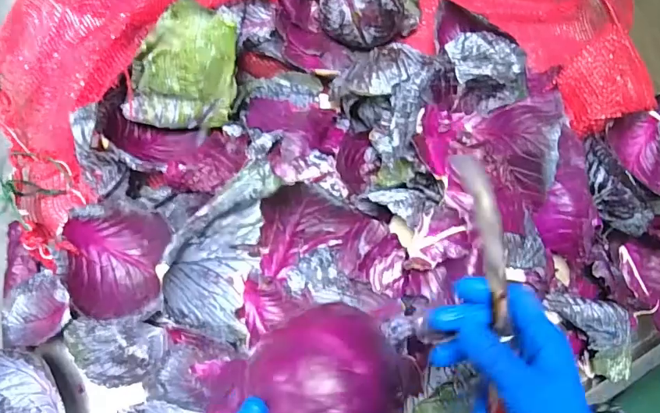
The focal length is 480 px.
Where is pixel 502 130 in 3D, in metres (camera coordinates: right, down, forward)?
(0.160, -0.075, 0.424)

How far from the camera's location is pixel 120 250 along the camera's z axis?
18.12 inches

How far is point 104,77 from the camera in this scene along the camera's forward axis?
0.441 meters

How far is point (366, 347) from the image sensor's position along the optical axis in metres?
0.242

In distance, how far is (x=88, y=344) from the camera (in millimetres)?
438

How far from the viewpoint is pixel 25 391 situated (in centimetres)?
43.6

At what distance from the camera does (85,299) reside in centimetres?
42.5

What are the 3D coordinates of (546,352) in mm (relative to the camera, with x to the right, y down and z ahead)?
(128, 79, 249)

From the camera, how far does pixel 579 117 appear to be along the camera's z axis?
17.55 inches

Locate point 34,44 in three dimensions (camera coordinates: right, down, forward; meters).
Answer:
(-0.301, -0.186, 0.417)

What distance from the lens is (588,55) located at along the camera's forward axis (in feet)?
1.388

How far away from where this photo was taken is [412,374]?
0.400 m
